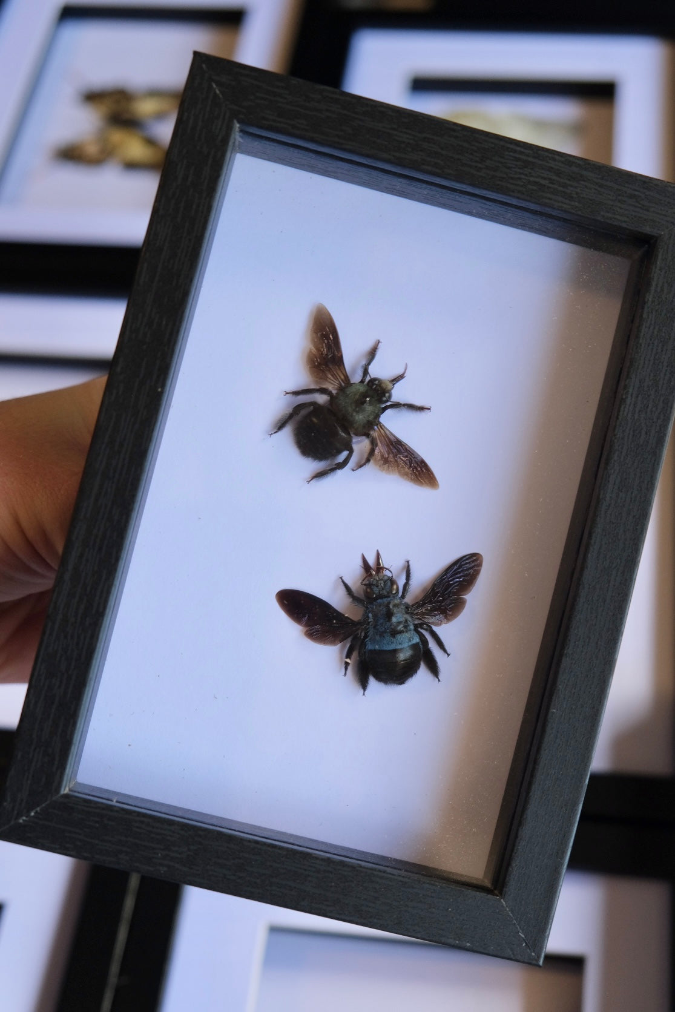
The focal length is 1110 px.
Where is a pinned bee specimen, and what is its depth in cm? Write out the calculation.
Pixel: (388, 618)
Edge pixels: (305, 635), (465, 604)
Apparent size = √((465 - 305)² + (635 - 604)²) = 163 px
True size ≈ 3.6 cm
Distance from the camera = focal length · true size / apparent size = 1110 · 3.6 / 163 = 24.5 cm
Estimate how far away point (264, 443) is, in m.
0.243
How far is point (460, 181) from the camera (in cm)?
23.6
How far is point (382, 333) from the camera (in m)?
0.246
